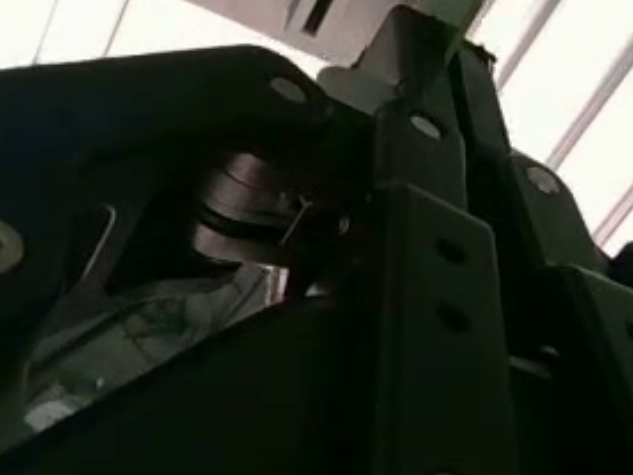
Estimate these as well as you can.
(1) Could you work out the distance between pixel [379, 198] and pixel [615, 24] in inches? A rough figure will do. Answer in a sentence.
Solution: That's roughly 10 inches.
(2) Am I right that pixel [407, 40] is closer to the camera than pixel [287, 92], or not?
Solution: no
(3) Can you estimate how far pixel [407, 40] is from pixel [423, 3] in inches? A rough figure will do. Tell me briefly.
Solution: 1 inch
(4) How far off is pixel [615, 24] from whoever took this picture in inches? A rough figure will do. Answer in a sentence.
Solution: It's roughly 13 inches from the lens.
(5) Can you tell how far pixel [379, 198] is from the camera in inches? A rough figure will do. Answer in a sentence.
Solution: I'd say 4 inches.
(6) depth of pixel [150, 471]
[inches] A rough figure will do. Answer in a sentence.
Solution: It's 3 inches away.
